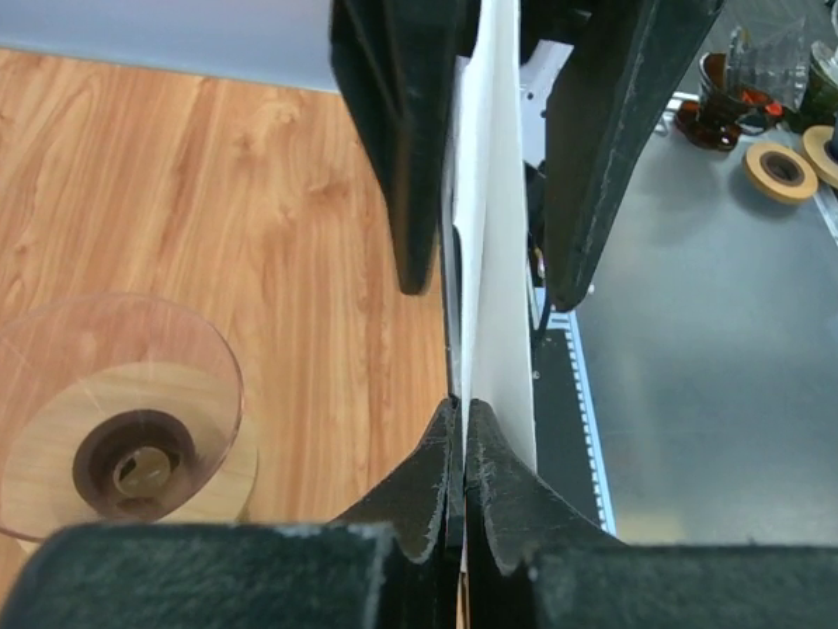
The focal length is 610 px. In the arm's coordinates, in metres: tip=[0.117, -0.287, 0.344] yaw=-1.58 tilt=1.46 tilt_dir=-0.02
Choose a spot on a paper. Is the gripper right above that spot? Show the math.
Paper: at (490, 169)
Going straight down, the gripper lands at: (385, 619)
Error right in the picture ≈ -0.002 m
Error up in the picture ≈ 0.037 m
Picture right, in the arm's axes = (cos(yaw), sin(yaw)) = (cos(-1.58), sin(-1.58)) = (-0.009, -1.000)
Picture up, in the arm's axes = (-sin(yaw), cos(yaw)) = (1.000, -0.009)
Move = error right × picture right + error up × picture up = -0.002 × (-0.009, -1.000) + 0.037 × (1.000, -0.009) = (0.037, 0.002) m
Target = tip + move = (0.117, -0.287) + (0.037, 0.002) = (0.154, -0.285) m
Distance to move = √(0.037² + 0.002²) = 0.037 m
Lined up (within 0.02 m)? 0.037 ≥ 0.02, so no
